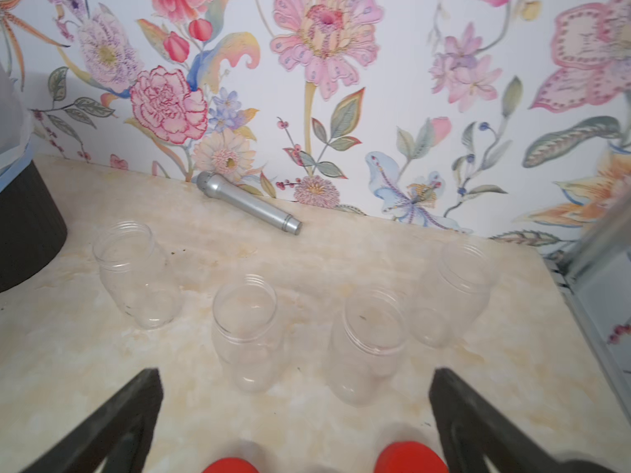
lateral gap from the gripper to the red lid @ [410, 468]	Right 10.8 cm.
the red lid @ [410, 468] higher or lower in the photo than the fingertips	Lower.
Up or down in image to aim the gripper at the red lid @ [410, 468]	Down.
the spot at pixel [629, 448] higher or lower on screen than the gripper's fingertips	Lower.
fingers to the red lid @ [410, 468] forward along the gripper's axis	7.9 cm.
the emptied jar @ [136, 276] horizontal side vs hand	Left.
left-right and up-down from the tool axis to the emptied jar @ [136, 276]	Left 17.7 cm; down 9.1 cm.
